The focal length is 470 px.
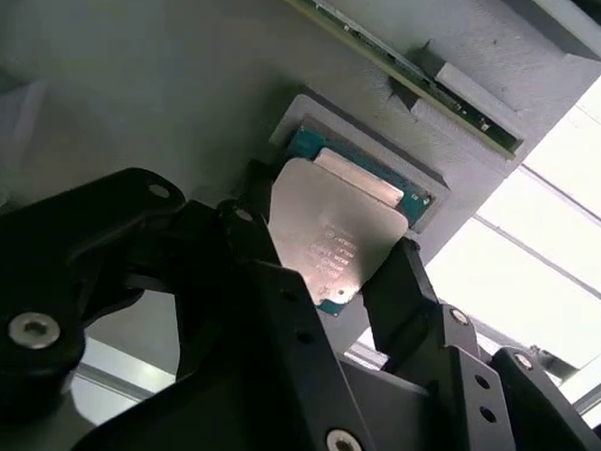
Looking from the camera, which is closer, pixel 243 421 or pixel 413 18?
pixel 243 421

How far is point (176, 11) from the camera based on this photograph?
0.14 metres

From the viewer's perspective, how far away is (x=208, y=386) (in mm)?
70

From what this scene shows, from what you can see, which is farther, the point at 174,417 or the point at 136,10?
the point at 136,10

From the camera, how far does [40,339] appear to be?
0.198 feet

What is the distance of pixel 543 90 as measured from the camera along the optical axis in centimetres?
14.3

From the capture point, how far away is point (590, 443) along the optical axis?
0.297 ft

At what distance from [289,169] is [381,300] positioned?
48 millimetres

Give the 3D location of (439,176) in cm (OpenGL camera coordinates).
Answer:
(4.5, 1.6, -15.4)

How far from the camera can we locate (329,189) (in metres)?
0.14

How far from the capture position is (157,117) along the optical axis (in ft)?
0.49

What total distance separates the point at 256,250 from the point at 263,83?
0.218 feet

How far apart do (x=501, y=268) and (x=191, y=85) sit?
132 mm

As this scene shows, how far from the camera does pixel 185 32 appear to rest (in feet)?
0.46

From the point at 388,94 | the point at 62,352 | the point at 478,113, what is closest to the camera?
the point at 62,352

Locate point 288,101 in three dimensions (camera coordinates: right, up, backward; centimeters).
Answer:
(-0.4, 3.9, -14.7)

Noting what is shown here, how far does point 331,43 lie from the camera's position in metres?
0.14

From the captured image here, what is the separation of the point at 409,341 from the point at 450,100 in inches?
2.56

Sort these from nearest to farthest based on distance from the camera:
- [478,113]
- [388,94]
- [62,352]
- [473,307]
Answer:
[62,352], [478,113], [388,94], [473,307]

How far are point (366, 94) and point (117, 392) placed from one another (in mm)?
175

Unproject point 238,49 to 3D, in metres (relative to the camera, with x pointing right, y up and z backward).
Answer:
(-0.018, 0.052, -0.140)

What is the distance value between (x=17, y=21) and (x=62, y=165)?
0.04m

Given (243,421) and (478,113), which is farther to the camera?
(478,113)
